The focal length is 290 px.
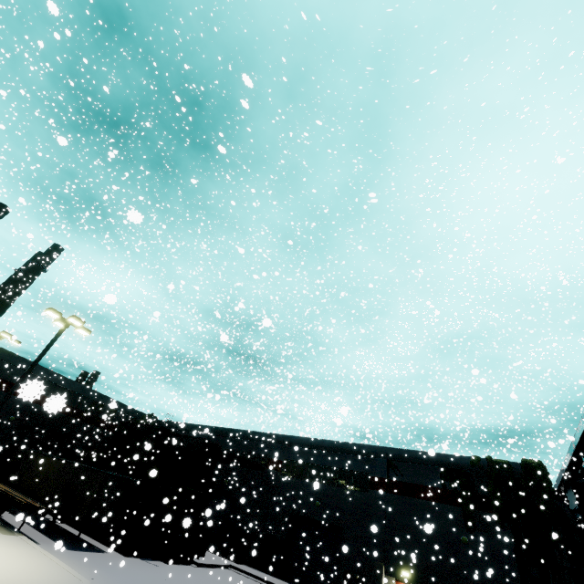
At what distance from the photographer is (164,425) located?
41.3 metres

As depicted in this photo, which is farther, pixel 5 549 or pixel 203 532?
pixel 203 532

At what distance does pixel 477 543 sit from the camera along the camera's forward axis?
20000 mm

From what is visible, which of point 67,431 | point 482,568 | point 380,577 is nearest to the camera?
point 482,568

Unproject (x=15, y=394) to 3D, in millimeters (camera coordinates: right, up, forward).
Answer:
(-28640, -10651, 30297)

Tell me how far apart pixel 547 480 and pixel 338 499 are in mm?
15556

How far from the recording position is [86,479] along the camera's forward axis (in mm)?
20031

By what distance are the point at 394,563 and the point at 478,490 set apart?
321 inches

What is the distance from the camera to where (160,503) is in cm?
2148

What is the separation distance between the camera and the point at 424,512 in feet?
73.2

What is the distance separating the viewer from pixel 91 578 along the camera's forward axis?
1447cm

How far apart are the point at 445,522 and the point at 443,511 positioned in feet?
2.13

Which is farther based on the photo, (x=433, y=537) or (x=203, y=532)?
(x=203, y=532)

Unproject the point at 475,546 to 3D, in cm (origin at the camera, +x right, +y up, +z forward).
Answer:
(1256, -1737, 1995)

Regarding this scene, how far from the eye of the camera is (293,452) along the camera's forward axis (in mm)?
30203

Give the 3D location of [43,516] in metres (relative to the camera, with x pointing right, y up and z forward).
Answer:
(-14.69, -13.23, 17.25)

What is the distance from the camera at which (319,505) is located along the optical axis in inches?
1019

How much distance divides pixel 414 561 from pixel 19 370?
127ft

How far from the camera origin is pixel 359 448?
89.1 ft

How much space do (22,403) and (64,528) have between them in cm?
1561

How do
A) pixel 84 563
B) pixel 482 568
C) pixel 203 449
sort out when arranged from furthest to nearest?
pixel 203 449 > pixel 482 568 > pixel 84 563

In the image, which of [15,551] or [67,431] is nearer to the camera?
[15,551]

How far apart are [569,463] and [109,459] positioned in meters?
46.0
